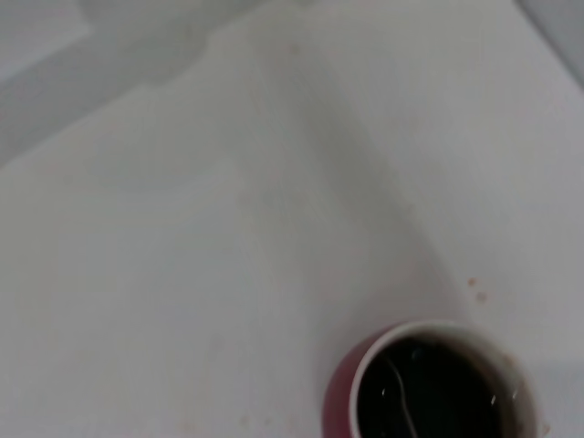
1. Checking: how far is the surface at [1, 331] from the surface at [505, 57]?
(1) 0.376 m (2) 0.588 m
1
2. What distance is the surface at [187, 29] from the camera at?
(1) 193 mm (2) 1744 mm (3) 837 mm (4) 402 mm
4
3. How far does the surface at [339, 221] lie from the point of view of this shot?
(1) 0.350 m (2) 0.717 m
1
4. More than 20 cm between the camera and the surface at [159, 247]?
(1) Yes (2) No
1
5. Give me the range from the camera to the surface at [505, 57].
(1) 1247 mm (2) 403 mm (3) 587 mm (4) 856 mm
2
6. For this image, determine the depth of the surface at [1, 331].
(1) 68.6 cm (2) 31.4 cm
2
